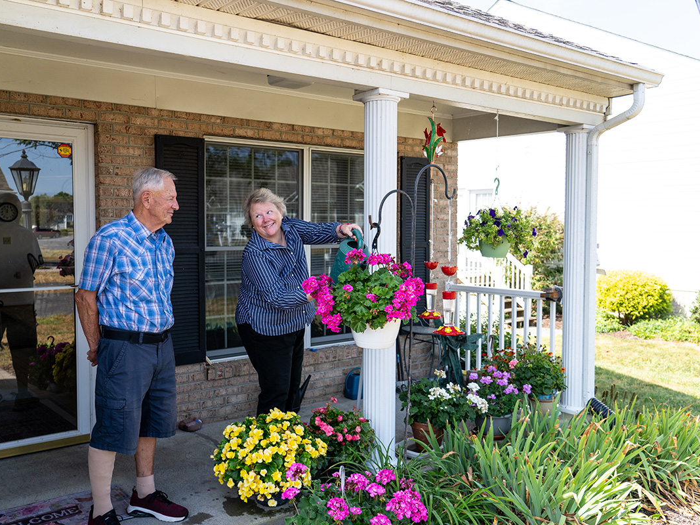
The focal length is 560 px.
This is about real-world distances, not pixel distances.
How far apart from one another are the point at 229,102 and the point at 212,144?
351mm

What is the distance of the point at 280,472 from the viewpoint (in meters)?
2.83

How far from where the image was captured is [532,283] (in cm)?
1105

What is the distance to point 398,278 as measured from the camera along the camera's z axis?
2.74 meters

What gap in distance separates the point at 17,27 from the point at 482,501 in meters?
2.91

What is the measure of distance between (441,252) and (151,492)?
12.5ft

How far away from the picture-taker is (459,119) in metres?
5.76

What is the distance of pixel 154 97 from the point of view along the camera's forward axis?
4022 millimetres

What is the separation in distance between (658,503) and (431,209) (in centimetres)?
334

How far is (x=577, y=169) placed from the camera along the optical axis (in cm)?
441

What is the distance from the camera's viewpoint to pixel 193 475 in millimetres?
3453

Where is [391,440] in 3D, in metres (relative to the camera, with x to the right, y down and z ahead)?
(0.24, 1.03, 3.25)

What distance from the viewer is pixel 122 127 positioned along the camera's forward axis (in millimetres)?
3919

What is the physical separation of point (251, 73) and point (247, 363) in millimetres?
2225

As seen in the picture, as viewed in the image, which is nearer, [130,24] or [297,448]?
[130,24]

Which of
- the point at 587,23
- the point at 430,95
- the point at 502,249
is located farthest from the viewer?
the point at 587,23

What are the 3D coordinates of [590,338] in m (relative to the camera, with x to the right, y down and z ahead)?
(1.96, 0.62, 4.53)

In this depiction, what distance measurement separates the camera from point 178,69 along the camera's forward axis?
155 inches

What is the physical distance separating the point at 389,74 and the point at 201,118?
1.70 metres

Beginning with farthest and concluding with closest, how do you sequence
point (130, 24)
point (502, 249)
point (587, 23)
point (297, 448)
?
1. point (587, 23)
2. point (502, 249)
3. point (297, 448)
4. point (130, 24)

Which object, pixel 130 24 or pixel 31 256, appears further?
pixel 31 256

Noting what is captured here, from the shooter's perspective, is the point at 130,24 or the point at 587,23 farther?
the point at 587,23

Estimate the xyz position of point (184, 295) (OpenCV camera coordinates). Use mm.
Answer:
(-1239, 248, 4223)
